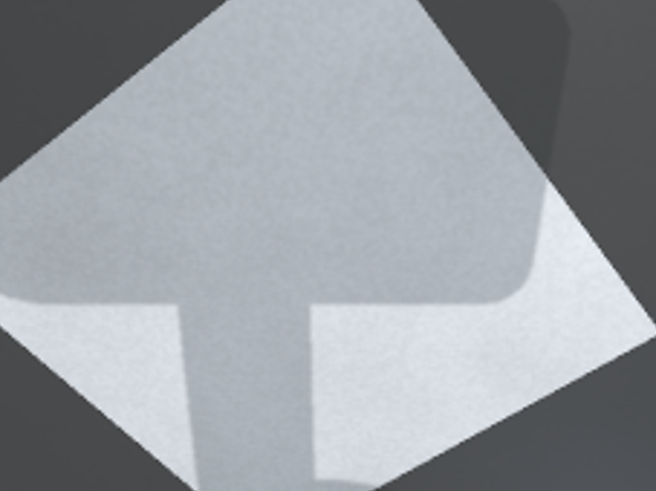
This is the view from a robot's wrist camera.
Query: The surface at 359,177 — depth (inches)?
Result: 3.3
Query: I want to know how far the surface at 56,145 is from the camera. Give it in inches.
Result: 3.3
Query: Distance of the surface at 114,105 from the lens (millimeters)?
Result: 81
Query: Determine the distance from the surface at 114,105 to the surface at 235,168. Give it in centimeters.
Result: 1.3
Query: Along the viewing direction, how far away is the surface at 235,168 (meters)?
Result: 0.084
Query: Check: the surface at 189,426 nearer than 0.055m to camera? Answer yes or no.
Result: No
